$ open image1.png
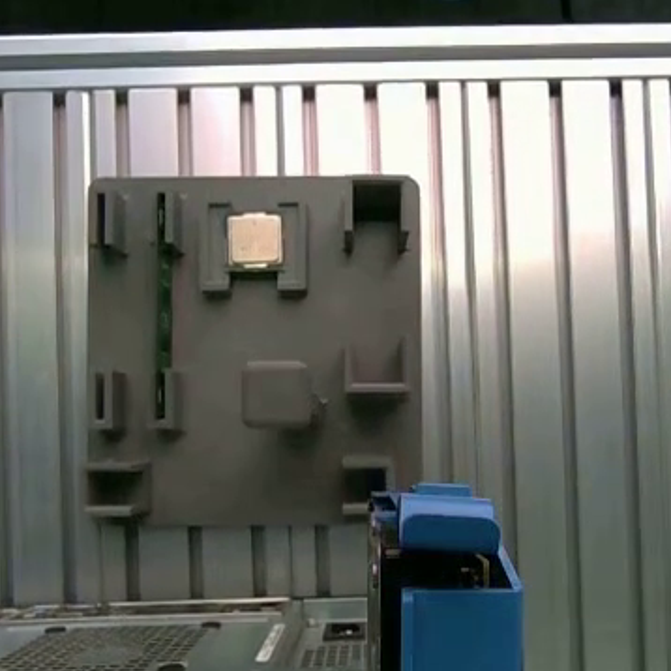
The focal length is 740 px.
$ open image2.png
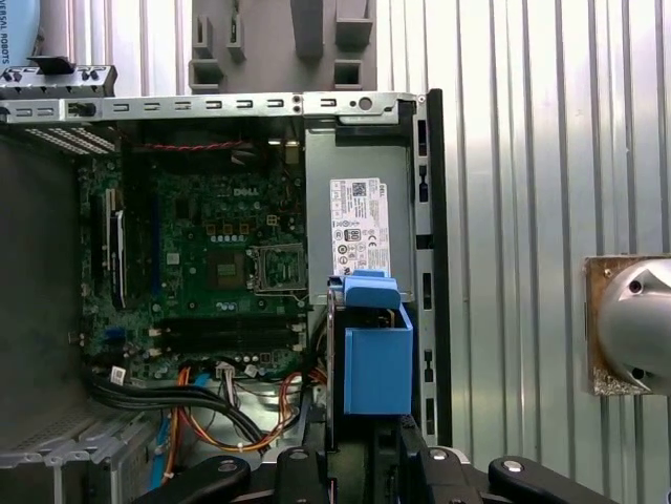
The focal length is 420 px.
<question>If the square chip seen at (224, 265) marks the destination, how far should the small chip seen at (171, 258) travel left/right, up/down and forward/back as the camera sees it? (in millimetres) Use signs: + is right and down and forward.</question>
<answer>(58, 8, 0)</answer>
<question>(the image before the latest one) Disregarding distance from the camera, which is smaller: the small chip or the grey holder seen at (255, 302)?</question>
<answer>small chip</answer>
